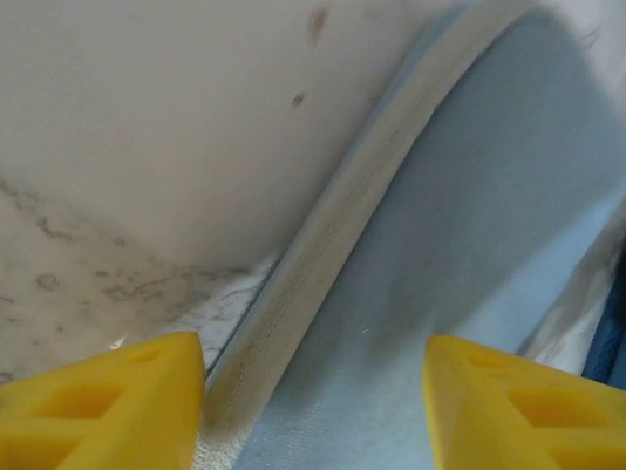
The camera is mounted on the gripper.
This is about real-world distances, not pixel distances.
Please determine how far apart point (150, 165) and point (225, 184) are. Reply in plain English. Approximately 1.6 cm.
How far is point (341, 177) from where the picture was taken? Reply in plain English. 11.0 cm.
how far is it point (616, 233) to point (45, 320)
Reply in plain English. About 25.7 cm apart.
